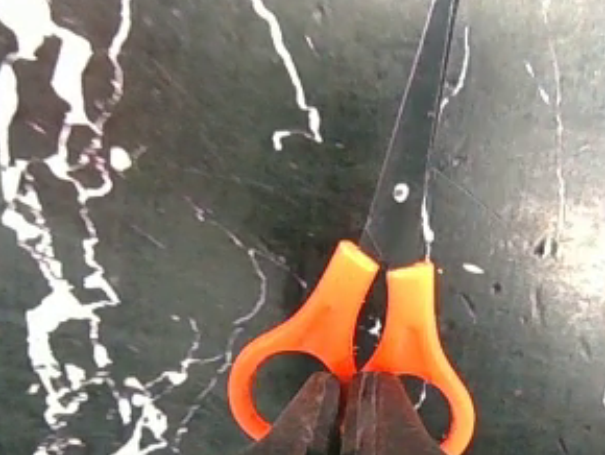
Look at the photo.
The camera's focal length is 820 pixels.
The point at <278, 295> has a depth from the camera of 18.5 centimeters.
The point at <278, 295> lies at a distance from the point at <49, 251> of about 5.2 centimeters.
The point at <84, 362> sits 19.7 centimeters from the camera.
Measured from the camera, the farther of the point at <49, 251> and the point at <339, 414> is the point at <49, 251>.
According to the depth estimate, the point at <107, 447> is 20.2 centimeters from the camera.
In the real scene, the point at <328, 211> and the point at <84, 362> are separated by 6.9 centimeters, point to point.
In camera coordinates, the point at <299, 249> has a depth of 18.1 centimeters.
